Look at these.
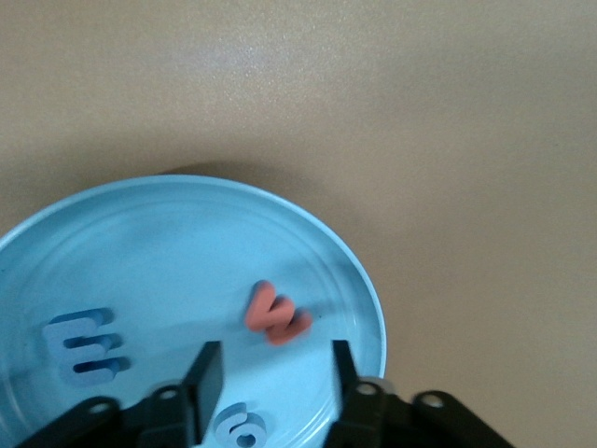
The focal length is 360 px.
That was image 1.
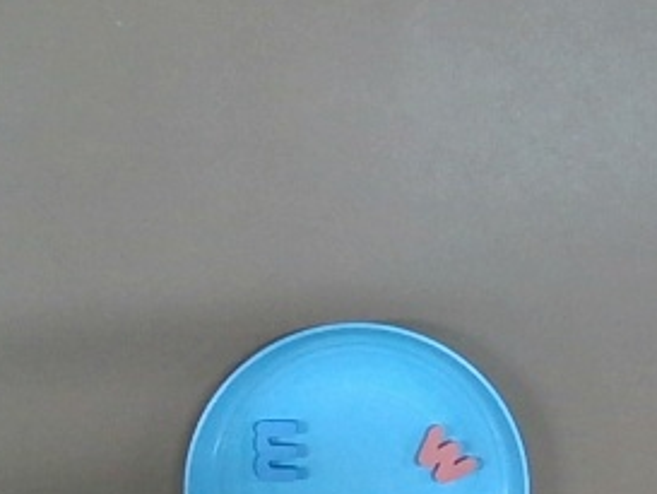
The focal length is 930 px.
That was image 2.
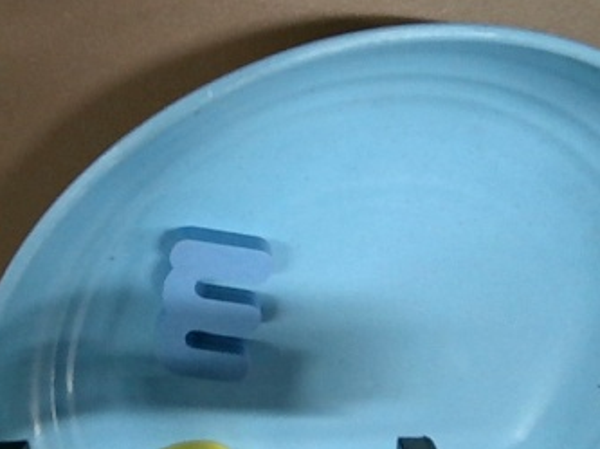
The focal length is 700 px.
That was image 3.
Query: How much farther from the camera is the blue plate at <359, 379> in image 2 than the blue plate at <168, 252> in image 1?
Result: 37.0 centimetres
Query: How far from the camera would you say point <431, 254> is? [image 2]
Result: 53.8 centimetres
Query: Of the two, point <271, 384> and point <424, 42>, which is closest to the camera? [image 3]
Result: point <424, 42>
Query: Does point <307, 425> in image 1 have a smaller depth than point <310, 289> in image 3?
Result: no
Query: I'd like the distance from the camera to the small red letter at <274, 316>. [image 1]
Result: 18.4 centimetres
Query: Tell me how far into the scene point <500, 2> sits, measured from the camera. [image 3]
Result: 15.5 centimetres
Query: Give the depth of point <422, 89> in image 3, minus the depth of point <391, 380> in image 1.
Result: -7.2 centimetres
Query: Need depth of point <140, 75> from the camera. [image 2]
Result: 54.8 centimetres
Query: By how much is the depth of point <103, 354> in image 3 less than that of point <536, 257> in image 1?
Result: 5.3 centimetres
